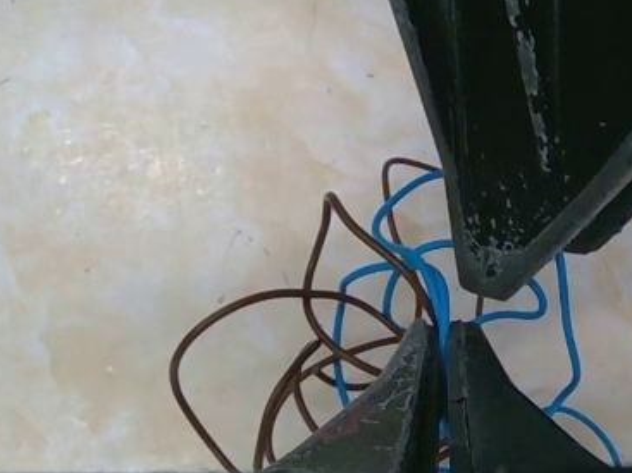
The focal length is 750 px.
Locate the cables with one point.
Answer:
(309, 368)

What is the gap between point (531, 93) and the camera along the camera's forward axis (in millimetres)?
120

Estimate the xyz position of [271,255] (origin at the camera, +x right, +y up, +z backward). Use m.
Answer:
(-0.012, -0.006, -0.234)

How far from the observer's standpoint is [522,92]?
0.399 feet

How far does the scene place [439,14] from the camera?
0.416 feet

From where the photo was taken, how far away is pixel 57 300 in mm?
226

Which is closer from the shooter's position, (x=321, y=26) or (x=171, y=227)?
(x=171, y=227)

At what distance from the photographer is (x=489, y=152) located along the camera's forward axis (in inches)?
5.21

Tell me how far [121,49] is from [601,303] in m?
0.176

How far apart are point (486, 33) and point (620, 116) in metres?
0.027

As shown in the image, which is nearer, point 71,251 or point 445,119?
point 445,119

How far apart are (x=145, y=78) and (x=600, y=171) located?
0.171 metres

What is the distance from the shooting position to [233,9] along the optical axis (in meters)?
0.261

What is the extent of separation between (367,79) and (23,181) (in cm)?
10.9

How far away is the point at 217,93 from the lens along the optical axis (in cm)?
25.0

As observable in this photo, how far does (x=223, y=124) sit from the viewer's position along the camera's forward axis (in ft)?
0.810

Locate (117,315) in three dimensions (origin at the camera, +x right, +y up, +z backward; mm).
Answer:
(-54, -22, -226)

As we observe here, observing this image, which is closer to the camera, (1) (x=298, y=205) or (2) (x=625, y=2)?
(2) (x=625, y=2)
